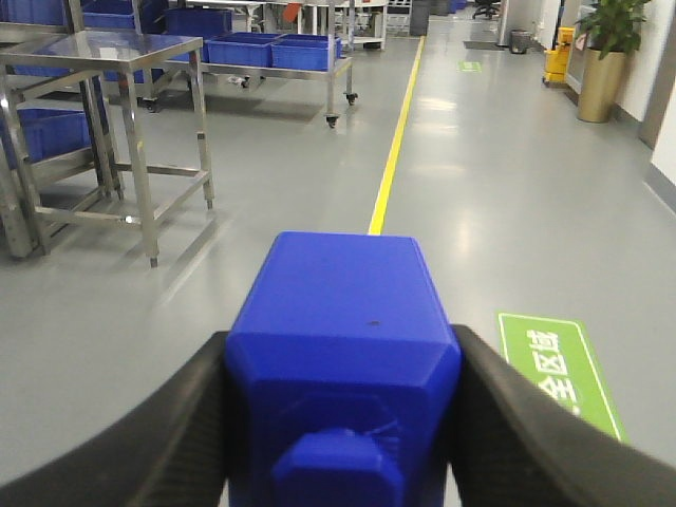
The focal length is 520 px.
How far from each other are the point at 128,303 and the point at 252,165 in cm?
142.3

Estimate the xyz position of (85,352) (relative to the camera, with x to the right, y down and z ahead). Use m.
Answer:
(-0.766, 0.350, 1.596)

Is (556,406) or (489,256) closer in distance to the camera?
(556,406)

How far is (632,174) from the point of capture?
3136mm

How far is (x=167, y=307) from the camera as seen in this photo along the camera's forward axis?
1.805 m

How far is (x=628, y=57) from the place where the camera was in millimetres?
3962

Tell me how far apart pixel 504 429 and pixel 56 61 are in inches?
77.34

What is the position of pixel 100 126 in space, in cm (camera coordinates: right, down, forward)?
(-109.2, -51.0, 242.4)

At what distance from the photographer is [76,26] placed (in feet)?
7.355

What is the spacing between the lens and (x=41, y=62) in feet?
5.602

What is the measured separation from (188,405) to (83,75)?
8.147 ft

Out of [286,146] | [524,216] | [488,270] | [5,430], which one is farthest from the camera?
[286,146]

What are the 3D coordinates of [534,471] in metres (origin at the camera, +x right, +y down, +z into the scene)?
(0.026, 0.031, 0.069)

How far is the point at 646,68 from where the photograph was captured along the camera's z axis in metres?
3.709

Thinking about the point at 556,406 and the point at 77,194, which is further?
the point at 77,194

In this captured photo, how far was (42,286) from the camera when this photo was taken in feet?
6.244

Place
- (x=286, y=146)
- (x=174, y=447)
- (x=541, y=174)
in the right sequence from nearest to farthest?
(x=174, y=447)
(x=541, y=174)
(x=286, y=146)

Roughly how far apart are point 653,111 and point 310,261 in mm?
4096

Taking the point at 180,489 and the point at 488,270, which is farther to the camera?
the point at 488,270

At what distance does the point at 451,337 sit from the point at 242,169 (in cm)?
299.3

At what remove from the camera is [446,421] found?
100 mm

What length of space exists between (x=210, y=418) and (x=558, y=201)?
291.5cm

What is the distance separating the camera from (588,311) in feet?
6.167
